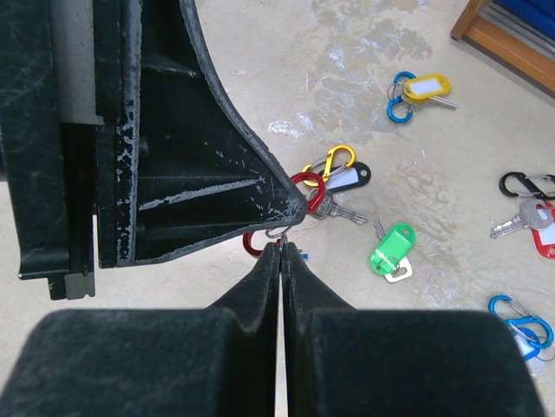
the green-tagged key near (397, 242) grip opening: 0.8 inches
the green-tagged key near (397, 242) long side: 1.9 inches
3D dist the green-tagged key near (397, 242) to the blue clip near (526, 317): 4.5 inches
